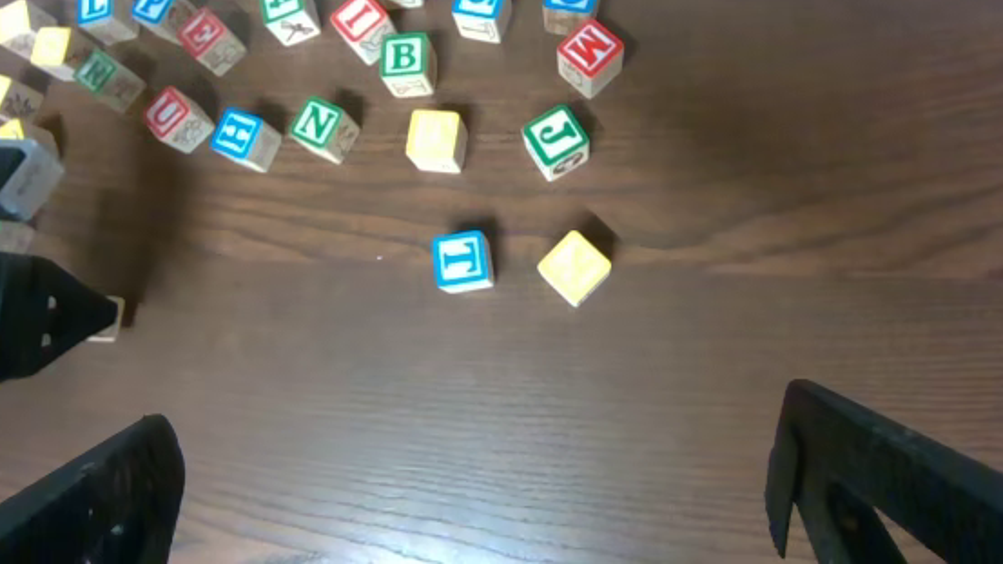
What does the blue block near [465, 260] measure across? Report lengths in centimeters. Close to 3.3 cm.
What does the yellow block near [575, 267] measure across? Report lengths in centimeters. Close to 3.1 cm.
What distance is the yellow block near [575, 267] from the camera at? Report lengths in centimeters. The camera is 32.8 cm from the yellow block near [575, 267].
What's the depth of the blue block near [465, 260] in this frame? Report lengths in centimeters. About 34.1 cm from the camera.
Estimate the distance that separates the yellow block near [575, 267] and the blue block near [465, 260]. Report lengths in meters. About 0.063 m.
